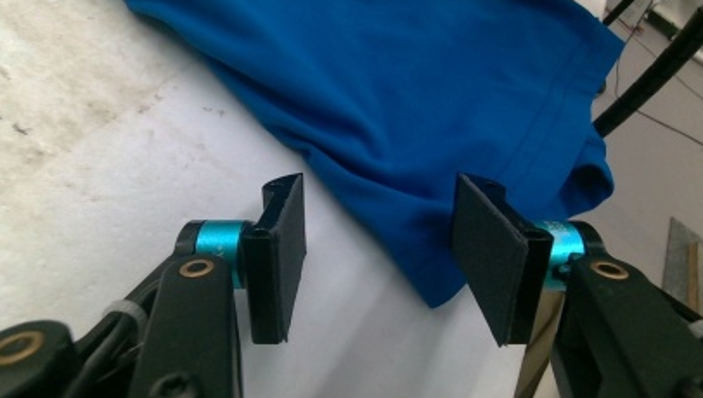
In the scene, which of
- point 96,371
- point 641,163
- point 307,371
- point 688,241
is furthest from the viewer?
point 641,163

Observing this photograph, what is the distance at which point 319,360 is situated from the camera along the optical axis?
9.9cm

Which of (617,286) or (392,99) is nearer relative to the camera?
(617,286)

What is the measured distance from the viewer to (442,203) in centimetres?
11.5

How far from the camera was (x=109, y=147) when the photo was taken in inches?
4.20

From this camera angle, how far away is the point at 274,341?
0.074 m

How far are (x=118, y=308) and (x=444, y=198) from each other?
9.2 cm

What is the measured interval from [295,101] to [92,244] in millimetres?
68

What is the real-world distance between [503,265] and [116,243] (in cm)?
9.3

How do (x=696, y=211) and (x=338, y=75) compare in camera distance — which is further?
(x=696, y=211)

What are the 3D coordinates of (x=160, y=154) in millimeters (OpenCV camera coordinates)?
(-57, -13, 111)

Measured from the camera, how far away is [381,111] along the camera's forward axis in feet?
0.440

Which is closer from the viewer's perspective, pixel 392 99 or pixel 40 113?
pixel 40 113

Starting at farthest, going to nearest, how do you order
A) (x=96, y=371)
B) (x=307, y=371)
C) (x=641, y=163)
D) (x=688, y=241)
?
(x=641, y=163)
(x=688, y=241)
(x=307, y=371)
(x=96, y=371)

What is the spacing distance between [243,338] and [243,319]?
0.035ft

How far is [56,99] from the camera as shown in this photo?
109mm

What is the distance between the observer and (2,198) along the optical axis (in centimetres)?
9.2

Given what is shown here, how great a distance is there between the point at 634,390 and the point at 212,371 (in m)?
0.055

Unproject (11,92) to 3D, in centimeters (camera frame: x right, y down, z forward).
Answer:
(-9.7, -3.1, 10.6)

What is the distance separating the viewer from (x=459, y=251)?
0.329 feet

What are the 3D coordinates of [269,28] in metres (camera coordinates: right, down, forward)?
(-0.027, -0.056, 0.122)

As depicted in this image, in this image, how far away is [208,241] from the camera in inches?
2.95

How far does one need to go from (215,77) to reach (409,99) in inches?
2.81
